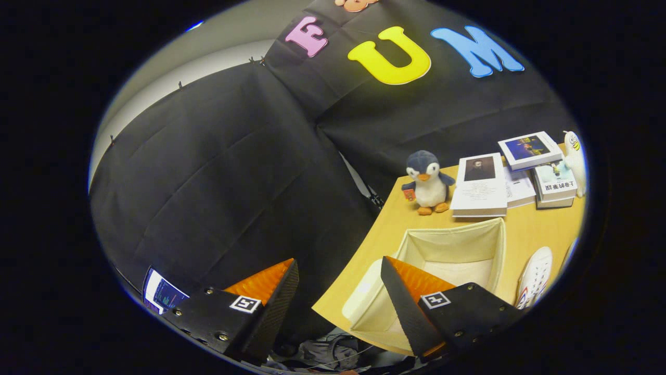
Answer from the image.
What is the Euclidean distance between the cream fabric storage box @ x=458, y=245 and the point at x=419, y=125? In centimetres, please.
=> 62.9 centimeters.
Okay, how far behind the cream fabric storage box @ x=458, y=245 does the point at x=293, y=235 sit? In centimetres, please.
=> 54.9 centimeters.
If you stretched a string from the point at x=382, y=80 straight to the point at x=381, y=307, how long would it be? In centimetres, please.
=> 88.9 centimeters.
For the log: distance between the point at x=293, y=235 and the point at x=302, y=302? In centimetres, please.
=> 46.0 centimeters.
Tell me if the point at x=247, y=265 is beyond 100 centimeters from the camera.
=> No.
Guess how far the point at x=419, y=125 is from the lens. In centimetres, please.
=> 65.9 centimeters.
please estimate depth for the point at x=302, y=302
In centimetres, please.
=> 75.7 centimeters.
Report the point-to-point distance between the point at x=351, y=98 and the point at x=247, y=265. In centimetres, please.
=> 104.7 centimeters.
